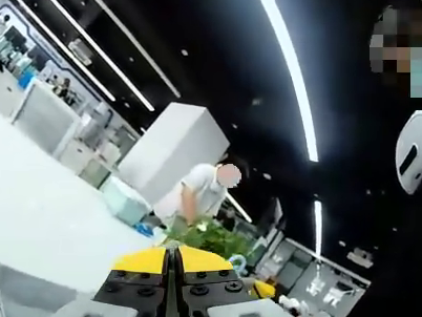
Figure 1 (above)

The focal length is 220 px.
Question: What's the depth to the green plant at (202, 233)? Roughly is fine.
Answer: Approximately 3 ft.

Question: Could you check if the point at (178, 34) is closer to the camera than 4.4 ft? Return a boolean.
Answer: False

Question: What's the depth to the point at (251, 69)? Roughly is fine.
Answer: Approximately 9 ft.

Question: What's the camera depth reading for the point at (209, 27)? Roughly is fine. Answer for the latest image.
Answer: Approximately 8 ft.

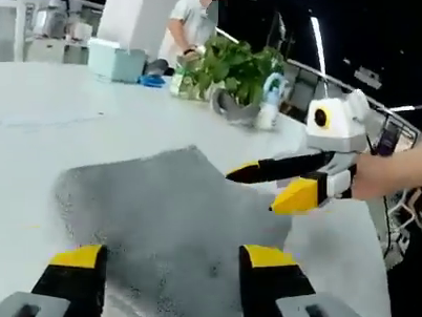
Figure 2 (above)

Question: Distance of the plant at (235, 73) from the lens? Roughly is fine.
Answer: Approximately 2 ft.

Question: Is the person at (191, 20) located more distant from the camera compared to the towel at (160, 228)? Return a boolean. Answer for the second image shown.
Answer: True

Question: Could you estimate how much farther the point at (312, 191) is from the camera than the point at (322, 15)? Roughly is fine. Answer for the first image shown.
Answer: Approximately 8 ft.

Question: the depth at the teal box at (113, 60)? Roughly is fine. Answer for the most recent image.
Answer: Approximately 2 ft.

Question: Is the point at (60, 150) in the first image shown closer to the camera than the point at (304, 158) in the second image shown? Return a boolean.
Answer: False

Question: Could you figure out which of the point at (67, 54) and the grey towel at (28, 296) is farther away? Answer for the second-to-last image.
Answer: The point at (67, 54).

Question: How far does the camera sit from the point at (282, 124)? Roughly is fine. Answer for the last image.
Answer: Approximately 4 ft.

